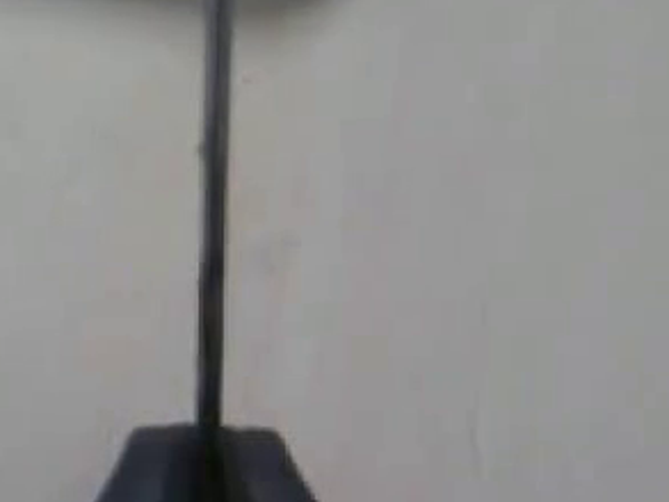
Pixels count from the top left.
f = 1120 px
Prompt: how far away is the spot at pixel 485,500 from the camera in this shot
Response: 242 mm

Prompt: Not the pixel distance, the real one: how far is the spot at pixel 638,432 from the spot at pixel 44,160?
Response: 140 mm

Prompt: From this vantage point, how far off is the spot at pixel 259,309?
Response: 226 mm

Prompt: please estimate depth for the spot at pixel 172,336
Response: 220 mm

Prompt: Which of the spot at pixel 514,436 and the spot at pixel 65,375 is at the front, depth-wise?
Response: the spot at pixel 65,375

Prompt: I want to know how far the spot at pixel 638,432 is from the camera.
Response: 255 mm

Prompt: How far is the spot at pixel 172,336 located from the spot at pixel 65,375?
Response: 22 mm

